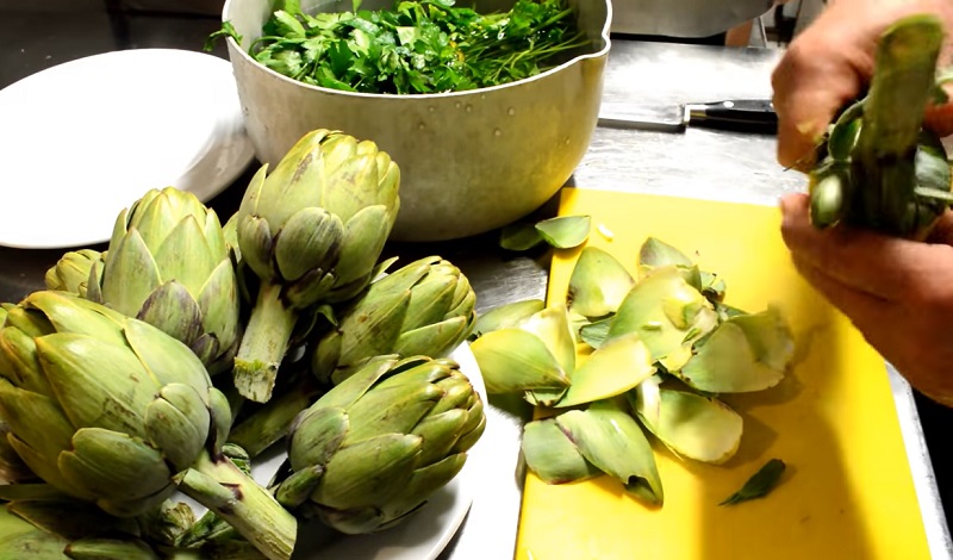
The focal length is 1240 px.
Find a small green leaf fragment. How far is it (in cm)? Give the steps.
Location: (758, 483)
Opposite edges: (718, 504), (784, 465)
Apparent size = √((784 - 718)² + (504 - 465)²) = 77 px
True size ≈ 4.3 cm
Distance = focal length · true size / apparent size = 1240 · 4.3 / 77 = 69.2 cm
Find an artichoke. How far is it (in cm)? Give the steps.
Location: (309, 240)
Opposite edges: (240, 390), (356, 140)
Apparent size = √((356 - 240)² + (390 - 140)²) = 276 px
True size ≈ 14.1 cm
Distance = focal length · true size / apparent size = 1240 · 14.1 / 276 = 63.3 cm
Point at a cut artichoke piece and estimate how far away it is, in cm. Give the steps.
Location: (741, 355)
Opposite edges: (683, 380), (789, 334)
Apparent size = √((789 - 683)² + (380 - 334)²) = 116 px
True size ≈ 6.9 cm
Distance = focal length · true size / apparent size = 1240 · 6.9 / 116 = 73.8 cm
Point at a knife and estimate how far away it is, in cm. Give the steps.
Location: (693, 116)
Opposite edges: (600, 116), (777, 116)
Apparent size = 777 - 600 = 177 px
True size ≈ 13.7 cm
Distance = focal length · true size / apparent size = 1240 · 13.7 / 177 = 96.0 cm
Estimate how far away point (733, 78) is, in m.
1.041
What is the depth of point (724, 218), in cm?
86.1
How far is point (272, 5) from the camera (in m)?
0.841
